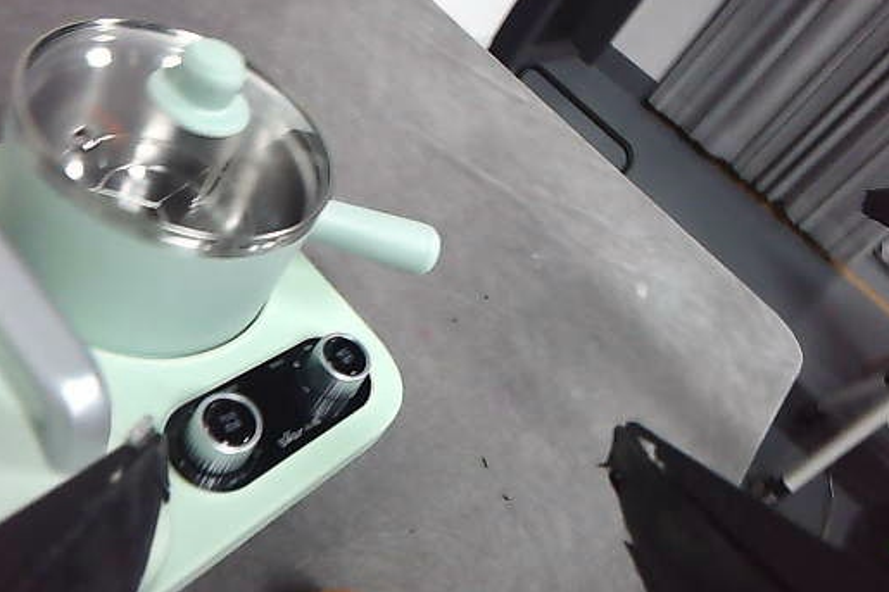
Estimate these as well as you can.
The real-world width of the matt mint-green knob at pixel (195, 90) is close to 4.5 cm.
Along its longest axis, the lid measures 15.5 cm.
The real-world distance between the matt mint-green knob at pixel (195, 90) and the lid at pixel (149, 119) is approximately 2.8 cm.
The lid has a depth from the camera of 37.3 cm.
